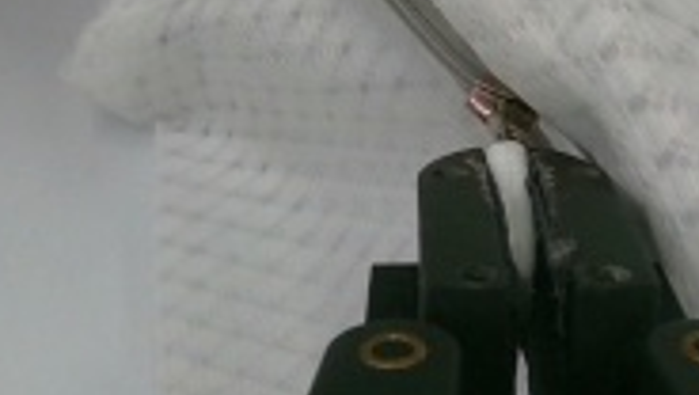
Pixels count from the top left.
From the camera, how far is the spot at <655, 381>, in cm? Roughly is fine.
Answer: 7
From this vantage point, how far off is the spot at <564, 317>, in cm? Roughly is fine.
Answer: 8
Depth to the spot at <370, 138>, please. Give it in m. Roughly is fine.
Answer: 0.15
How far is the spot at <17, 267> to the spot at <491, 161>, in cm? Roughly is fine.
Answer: 12
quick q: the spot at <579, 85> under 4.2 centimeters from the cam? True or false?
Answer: false
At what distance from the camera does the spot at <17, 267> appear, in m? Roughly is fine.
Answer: 0.18
